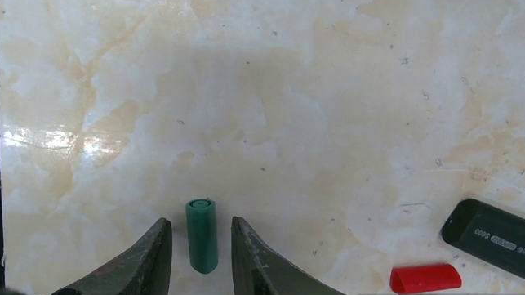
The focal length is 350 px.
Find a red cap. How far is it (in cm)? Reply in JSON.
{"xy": [425, 278], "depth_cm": 17.1}
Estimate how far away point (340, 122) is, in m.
0.148
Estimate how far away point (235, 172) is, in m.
0.150
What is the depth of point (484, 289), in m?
0.183
